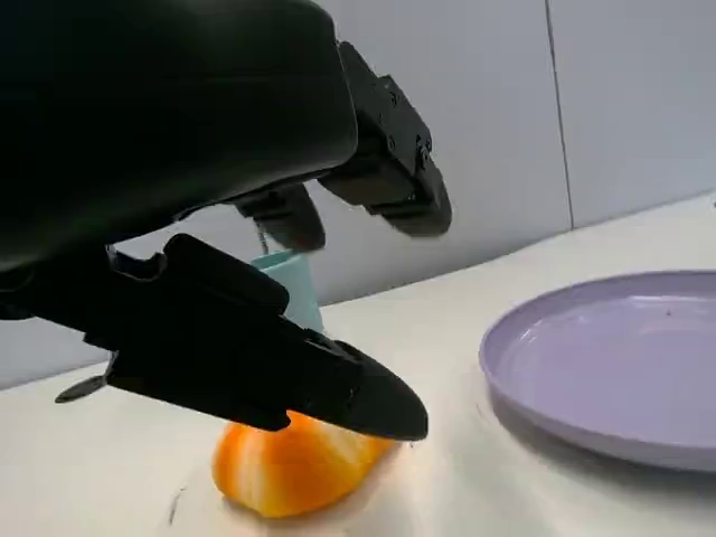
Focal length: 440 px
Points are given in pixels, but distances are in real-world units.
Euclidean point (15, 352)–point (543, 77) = 0.750 metres
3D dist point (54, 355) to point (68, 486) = 0.326 metres
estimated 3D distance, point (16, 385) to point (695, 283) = 0.738 metres
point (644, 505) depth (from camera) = 0.170 metres
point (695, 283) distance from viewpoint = 0.294 metres
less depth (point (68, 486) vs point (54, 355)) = point (68, 486)
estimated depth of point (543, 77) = 0.542 metres
